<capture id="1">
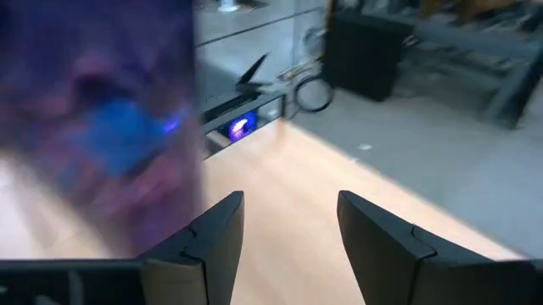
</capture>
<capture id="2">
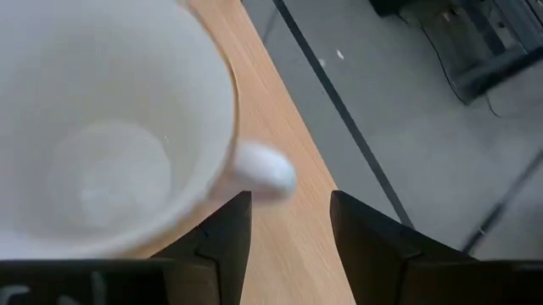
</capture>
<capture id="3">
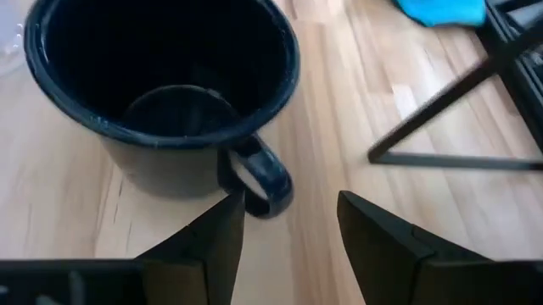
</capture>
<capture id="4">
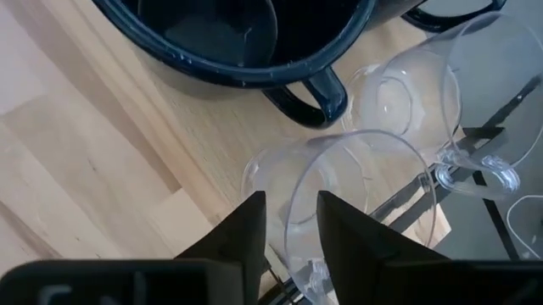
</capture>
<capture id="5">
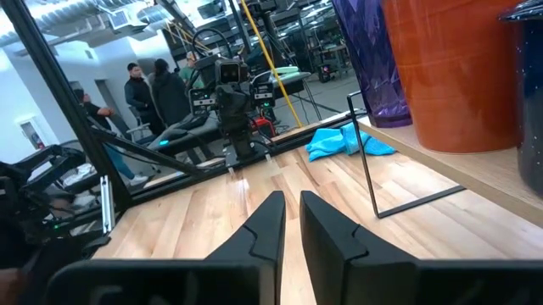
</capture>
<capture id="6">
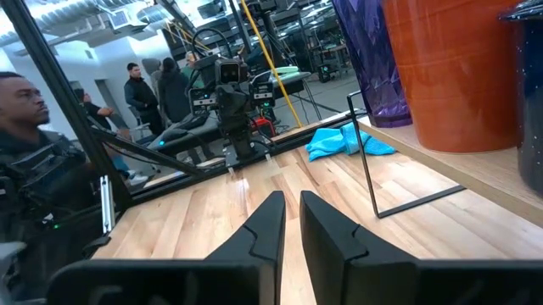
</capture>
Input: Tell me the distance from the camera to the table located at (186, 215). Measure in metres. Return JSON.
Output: {"answer_m": 0.59}
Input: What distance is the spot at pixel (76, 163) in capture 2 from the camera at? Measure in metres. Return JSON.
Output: {"answer_m": 0.18}
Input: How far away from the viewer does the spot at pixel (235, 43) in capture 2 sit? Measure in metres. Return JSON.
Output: {"answer_m": 0.25}
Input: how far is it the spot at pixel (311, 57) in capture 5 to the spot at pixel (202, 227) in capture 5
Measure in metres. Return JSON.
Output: {"answer_m": 3.80}
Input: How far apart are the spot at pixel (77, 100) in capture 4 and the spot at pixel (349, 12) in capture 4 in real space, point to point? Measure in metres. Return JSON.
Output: {"answer_m": 0.28}
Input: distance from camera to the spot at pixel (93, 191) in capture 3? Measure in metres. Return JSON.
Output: {"answer_m": 0.16}
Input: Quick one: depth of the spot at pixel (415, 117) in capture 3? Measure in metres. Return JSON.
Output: {"answer_m": 0.17}
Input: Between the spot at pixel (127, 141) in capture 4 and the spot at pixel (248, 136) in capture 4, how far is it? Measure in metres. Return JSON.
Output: {"answer_m": 0.13}
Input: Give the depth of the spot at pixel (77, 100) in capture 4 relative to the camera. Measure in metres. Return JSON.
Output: {"answer_m": 0.27}
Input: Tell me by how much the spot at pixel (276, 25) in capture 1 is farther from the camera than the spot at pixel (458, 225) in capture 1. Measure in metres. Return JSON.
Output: {"answer_m": 3.02}
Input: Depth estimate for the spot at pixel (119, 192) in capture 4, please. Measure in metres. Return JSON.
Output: {"answer_m": 0.29}
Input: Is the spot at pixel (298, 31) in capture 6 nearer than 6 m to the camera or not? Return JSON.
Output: {"answer": true}
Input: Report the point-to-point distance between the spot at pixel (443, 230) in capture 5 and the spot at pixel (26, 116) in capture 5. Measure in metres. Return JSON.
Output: {"answer_m": 4.37}
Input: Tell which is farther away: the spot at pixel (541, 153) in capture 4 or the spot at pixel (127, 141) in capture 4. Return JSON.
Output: {"answer": "spot at pixel (541, 153) in capture 4"}
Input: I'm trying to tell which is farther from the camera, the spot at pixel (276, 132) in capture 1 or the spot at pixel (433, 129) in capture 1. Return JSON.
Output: {"answer": "spot at pixel (433, 129) in capture 1"}
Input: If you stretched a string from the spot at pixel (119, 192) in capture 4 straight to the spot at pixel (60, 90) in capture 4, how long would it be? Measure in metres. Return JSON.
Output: {"answer_m": 0.11}
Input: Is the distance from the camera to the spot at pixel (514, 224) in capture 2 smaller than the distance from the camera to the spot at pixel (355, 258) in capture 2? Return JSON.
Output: {"answer": false}
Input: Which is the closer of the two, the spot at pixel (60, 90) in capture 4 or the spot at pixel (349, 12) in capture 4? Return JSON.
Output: {"answer": "spot at pixel (349, 12) in capture 4"}
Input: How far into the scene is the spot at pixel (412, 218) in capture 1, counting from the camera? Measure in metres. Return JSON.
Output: {"answer_m": 0.21}
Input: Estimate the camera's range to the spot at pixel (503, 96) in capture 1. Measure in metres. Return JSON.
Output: {"answer_m": 1.90}
